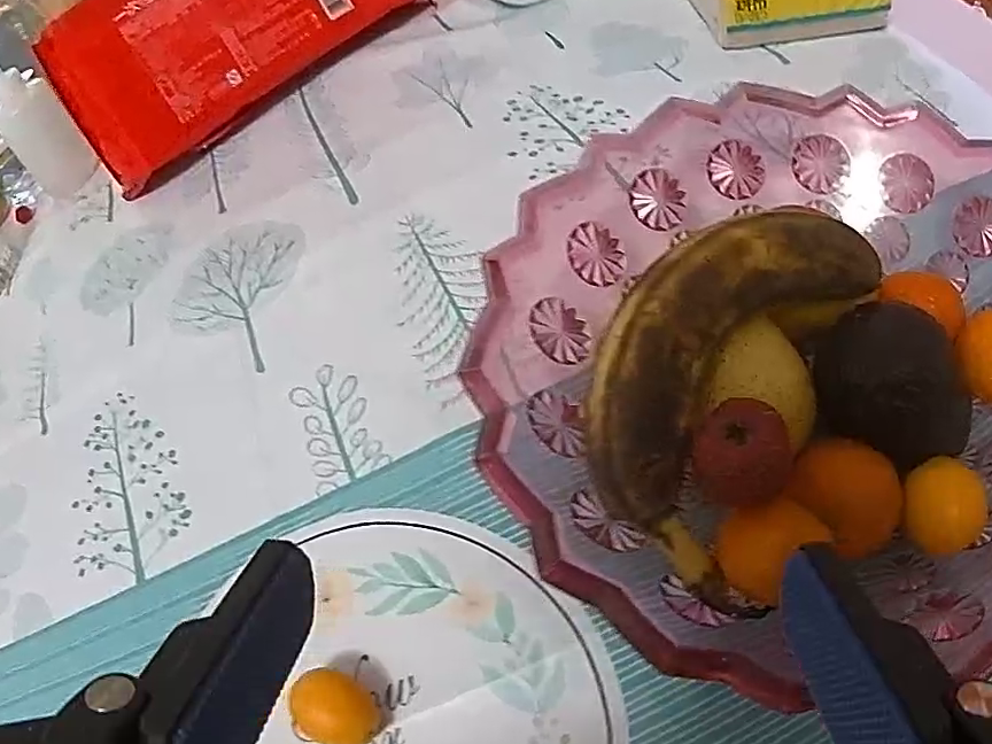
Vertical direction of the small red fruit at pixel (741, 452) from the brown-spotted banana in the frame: down
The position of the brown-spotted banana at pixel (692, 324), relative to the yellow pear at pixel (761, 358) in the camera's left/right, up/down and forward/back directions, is 0.028 metres left, 0.010 metres up and 0.019 metres back.
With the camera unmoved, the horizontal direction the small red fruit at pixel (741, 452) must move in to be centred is left.
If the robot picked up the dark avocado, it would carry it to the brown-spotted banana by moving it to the left in the frame.
